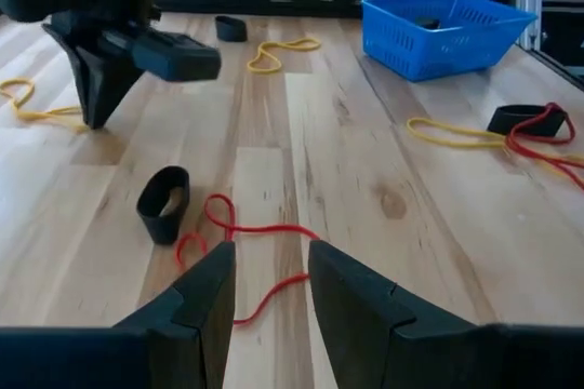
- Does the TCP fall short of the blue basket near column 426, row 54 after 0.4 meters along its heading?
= no
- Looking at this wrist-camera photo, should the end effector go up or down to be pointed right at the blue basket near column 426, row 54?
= up
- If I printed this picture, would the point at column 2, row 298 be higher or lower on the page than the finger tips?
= lower
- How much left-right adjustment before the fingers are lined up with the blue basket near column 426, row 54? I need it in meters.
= right: 0.171
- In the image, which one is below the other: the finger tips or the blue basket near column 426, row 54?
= the finger tips
